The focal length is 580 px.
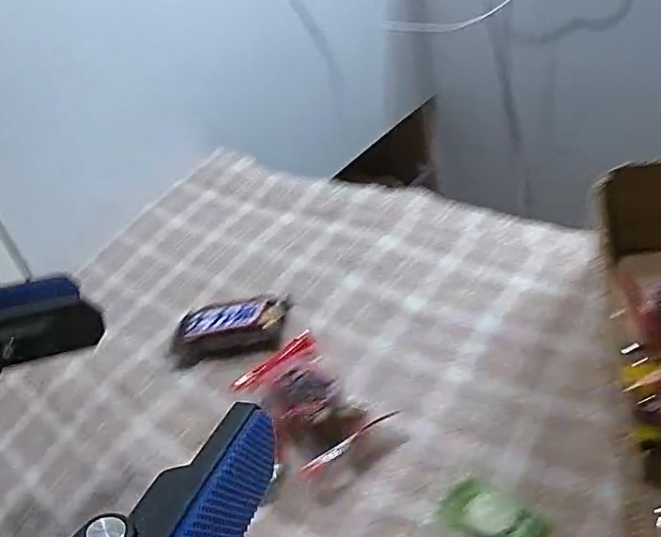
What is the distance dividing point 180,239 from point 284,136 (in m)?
0.240

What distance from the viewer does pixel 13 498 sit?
307 millimetres

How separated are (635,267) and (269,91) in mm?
446

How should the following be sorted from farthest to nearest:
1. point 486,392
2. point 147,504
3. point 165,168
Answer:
point 165,168 → point 486,392 → point 147,504

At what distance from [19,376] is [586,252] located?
416mm

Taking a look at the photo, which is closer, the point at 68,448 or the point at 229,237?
the point at 68,448

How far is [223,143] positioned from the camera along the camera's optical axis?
0.593 meters

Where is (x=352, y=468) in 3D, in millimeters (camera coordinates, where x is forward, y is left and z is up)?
(269, -8, -96)

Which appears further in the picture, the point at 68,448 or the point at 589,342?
the point at 68,448

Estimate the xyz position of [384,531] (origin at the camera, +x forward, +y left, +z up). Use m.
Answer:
(0.239, -0.019, -0.117)

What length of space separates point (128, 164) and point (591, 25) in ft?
1.801

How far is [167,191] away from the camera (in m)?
0.531

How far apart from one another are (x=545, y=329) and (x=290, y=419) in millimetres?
144

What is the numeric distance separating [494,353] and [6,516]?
315 mm

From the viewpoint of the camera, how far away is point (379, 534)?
23.8 cm

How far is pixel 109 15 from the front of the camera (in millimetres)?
453

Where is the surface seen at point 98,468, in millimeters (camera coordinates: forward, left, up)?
(307, 142, -114)

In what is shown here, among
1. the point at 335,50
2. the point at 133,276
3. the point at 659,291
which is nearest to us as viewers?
the point at 659,291

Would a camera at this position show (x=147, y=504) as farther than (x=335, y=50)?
No

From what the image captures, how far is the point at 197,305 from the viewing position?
39.7 centimetres

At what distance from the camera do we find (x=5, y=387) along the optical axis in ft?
1.279

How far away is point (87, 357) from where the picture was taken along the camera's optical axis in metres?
0.388

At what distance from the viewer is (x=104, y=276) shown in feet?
1.500
